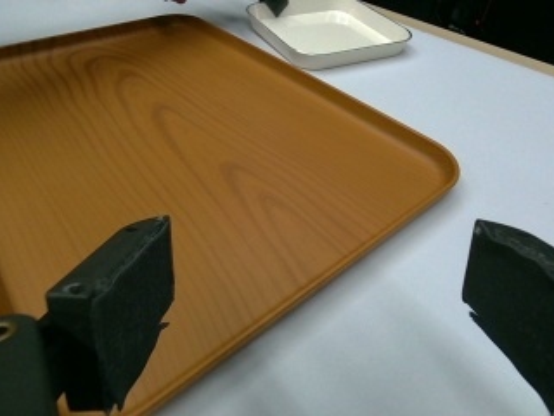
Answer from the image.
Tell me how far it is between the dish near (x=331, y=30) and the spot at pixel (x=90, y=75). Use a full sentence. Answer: The dish near (x=331, y=30) and the spot at pixel (x=90, y=75) sit about 27.1 centimeters from each other.
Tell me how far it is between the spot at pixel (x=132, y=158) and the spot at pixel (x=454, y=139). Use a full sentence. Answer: The spot at pixel (x=132, y=158) and the spot at pixel (x=454, y=139) sit about 24.1 centimeters from each other.
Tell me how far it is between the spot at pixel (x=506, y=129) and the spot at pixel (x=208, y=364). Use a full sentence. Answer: The spot at pixel (x=506, y=129) and the spot at pixel (x=208, y=364) sit about 29.2 centimeters from each other.
